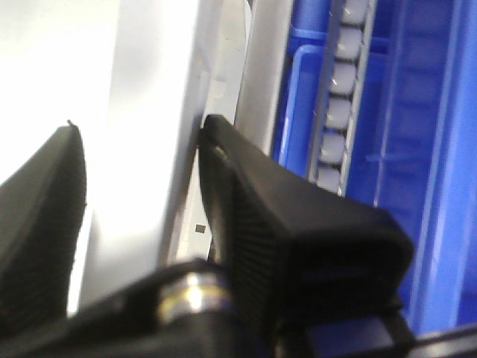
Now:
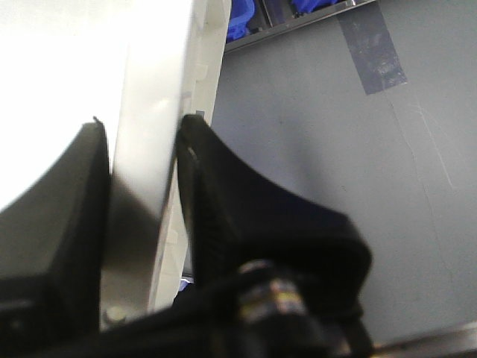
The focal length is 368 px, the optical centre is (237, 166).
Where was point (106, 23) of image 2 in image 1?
[110, 26]
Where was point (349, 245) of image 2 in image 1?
on the gripper
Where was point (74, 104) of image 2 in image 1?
[77, 106]
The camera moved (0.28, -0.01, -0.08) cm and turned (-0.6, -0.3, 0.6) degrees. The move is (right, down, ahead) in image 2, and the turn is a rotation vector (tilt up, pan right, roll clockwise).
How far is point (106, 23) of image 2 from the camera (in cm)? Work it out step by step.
Same point in image 1: (110, 26)
Lens distortion: small
Without the rotation = (110, 26) rotated by (0.6, 0.3, -0.6) degrees = (110, 23)
Parallax in x = 110 - 106 = 4 px, too small to triangulate
Depth ~ 26.2 cm
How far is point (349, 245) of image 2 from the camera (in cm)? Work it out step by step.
Same point in image 1: it moves with the camera, so can't triangulate
Depth ~ 6.3 cm
